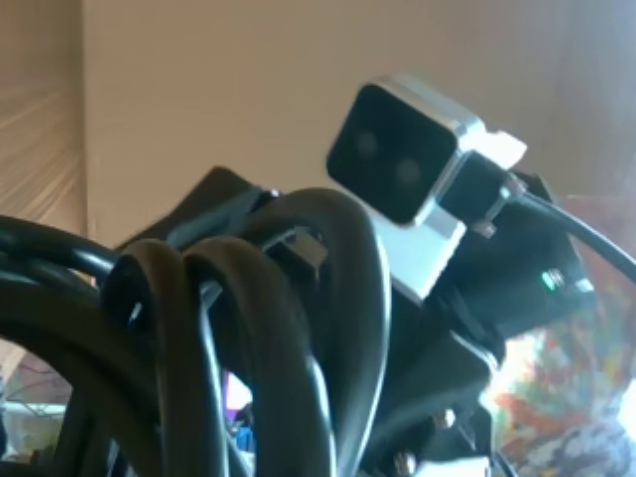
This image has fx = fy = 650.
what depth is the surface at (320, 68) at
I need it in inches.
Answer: Approximately 35.2 in
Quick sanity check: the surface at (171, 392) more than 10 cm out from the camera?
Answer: Nope
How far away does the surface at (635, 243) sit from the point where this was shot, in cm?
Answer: Approximately 271.7 cm
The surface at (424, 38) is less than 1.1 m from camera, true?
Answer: Yep
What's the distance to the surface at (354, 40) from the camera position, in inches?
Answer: Approximately 34.8 in
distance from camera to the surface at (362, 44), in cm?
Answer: Approximately 88.8 cm
